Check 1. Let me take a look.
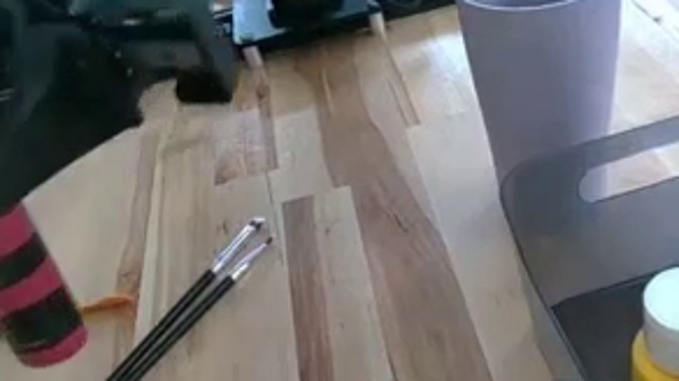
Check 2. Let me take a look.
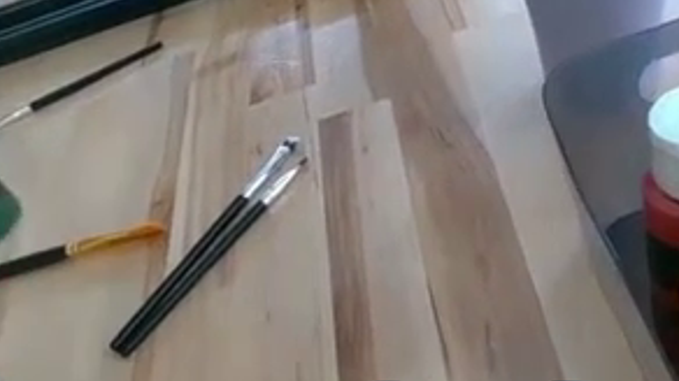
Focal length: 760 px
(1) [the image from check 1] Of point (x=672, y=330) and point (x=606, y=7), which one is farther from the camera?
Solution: point (x=606, y=7)
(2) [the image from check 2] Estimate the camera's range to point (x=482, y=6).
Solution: 48.3 cm
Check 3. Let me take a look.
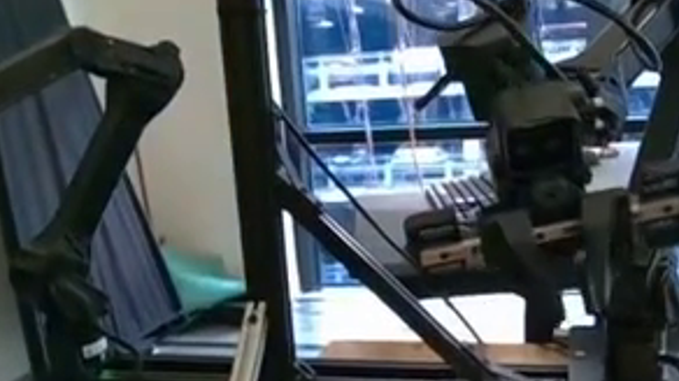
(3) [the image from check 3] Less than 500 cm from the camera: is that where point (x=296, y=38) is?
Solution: yes
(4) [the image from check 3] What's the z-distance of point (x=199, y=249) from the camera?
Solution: 356.2 cm
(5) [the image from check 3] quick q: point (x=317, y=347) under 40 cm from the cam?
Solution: no
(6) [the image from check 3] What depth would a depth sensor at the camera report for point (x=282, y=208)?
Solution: 74.0 cm
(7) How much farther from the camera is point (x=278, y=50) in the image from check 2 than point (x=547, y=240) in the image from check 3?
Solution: 7.5 cm
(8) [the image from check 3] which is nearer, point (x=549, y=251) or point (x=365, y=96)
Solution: point (x=549, y=251)
